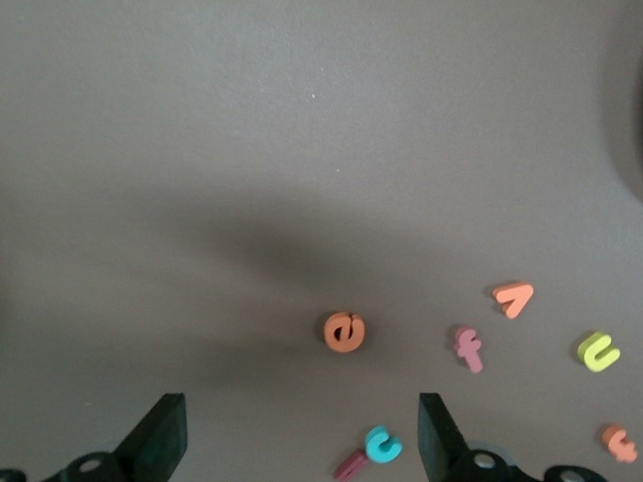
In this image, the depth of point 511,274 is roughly 0.277m.
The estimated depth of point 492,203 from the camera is 0.265m.
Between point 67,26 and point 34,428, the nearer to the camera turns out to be point 67,26.
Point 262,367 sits 0.277m from the camera.
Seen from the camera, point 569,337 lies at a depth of 0.290m.
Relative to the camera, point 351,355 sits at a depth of 0.280m.
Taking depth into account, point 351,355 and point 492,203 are 0.137m apart.
